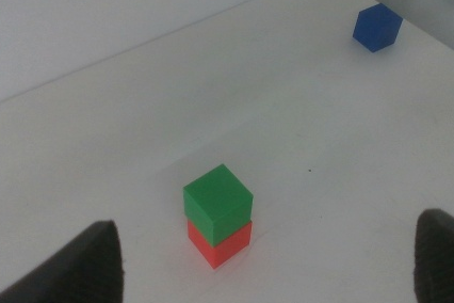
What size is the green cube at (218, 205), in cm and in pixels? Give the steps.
Actual span: about 6.7 cm
Opposite edges: (199, 177), (236, 229)
Span in pixels = sqrt((236 - 199)^2 + (229 - 177)^2) = 64 px
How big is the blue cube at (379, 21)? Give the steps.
Actual span: about 7.2 cm
Opposite edges: (363, 45), (389, 9)
Span in pixels = sqrt((389 - 363)^2 + (45 - 9)^2) = 44 px
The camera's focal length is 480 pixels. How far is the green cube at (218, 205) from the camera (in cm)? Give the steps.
Distance from the camera = focal length * actual span / span in pixels = 480 * 6.7 / 64 = 50.2 cm
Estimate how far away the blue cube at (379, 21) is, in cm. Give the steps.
Distance from the camera = focal length * actual span / span in pixels = 480 * 7.2 / 44 = 78.5 cm
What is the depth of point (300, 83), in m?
0.771
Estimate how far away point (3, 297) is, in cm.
8.4
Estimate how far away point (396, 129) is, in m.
0.701
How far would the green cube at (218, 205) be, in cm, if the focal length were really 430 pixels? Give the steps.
Distance from the camera = focal length * actual span / span in pixels = 430 * 6.7 / 64 = 45.0 cm
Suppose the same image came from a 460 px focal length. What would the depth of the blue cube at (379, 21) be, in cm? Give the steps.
Distance from the camera = focal length * actual span / span in pixels = 460 * 7.2 / 44 = 75.3 cm
